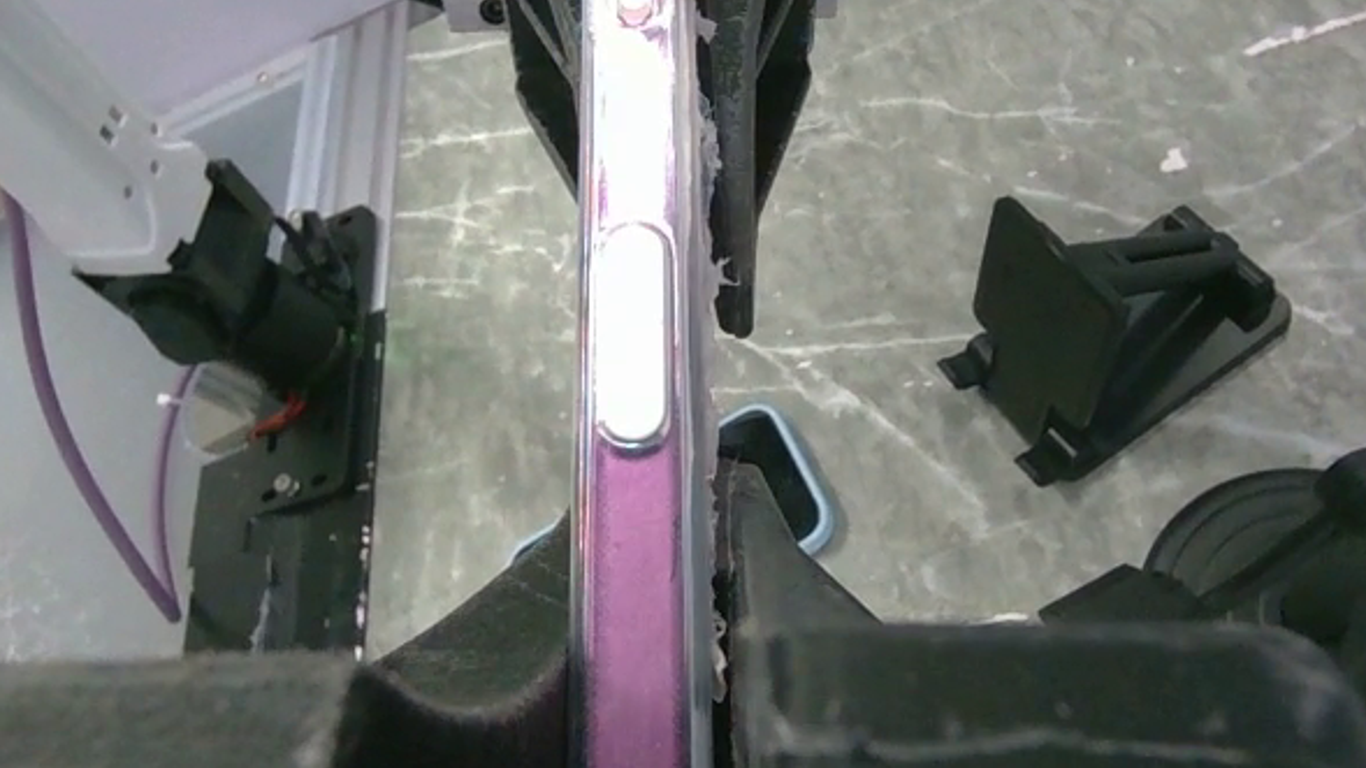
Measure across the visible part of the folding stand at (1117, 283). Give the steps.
Actual size ≈ 11.0 cm
Edge pixels: (974, 386), (1202, 223)
Apparent size = √((1202 - 974)² + (386 - 223)²) = 280 px
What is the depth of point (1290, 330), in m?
0.398
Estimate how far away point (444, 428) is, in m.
0.545
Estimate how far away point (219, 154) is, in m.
0.746
